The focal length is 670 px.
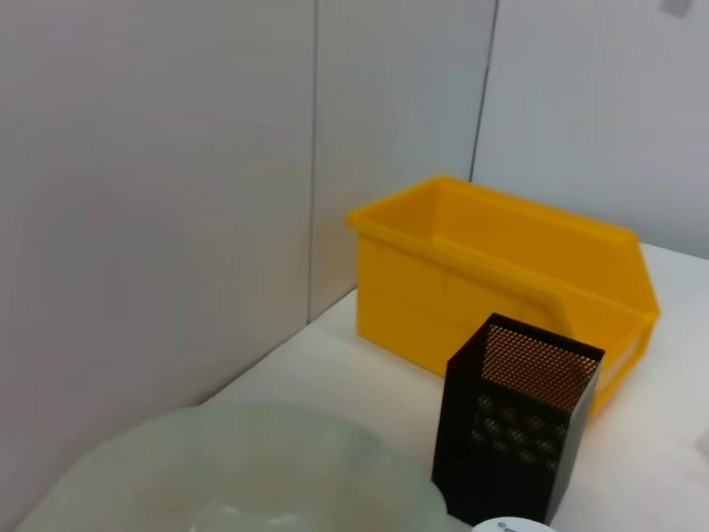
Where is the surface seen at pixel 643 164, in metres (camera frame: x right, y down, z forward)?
(0.355, -0.125, 0.817)

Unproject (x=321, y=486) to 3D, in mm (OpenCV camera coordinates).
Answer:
(-15, 132, 412)

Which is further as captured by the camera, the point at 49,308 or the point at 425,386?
the point at 425,386

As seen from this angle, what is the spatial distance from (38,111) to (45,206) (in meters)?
0.047

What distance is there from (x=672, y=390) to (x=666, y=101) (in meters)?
0.380

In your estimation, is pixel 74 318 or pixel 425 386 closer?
pixel 74 318

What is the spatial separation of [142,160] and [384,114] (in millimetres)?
299

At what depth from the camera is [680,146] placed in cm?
79.2

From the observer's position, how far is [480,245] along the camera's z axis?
61.7 cm

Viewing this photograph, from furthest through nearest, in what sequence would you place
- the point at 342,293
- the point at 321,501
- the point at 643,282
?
1. the point at 342,293
2. the point at 643,282
3. the point at 321,501

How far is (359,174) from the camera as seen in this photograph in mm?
616

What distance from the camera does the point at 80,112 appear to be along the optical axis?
340mm

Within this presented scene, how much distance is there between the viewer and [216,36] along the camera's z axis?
0.407 m

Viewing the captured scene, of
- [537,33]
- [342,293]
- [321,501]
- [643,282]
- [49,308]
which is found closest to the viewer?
[49,308]

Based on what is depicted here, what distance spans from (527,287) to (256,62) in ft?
0.767

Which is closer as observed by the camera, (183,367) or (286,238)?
(183,367)

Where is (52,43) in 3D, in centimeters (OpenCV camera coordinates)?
(-13.6, -10.5, 31.6)

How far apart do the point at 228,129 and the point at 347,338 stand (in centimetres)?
23.3

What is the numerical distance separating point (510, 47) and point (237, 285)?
1.677 ft

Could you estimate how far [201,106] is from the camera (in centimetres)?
41.3

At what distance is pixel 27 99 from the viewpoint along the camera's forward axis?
314mm

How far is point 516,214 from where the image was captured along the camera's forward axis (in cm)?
58.5

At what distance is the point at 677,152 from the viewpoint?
796 mm
